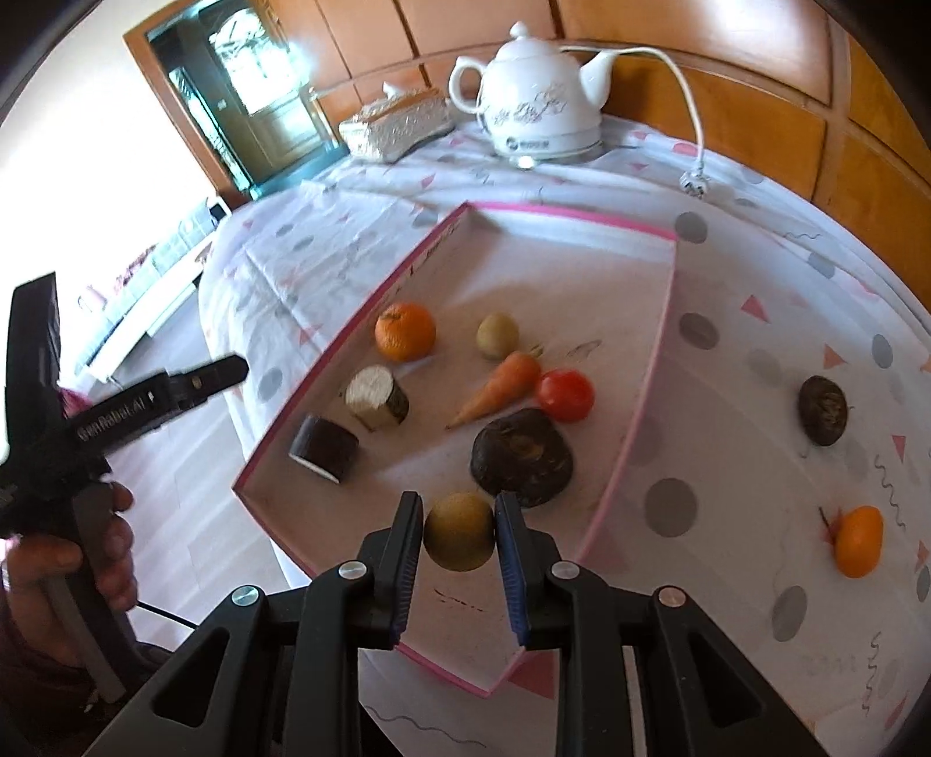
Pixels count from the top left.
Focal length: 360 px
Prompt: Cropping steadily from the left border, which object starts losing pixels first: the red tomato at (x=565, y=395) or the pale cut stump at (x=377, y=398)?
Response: the pale cut stump

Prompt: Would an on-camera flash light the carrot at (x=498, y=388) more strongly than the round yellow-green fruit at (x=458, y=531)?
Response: no

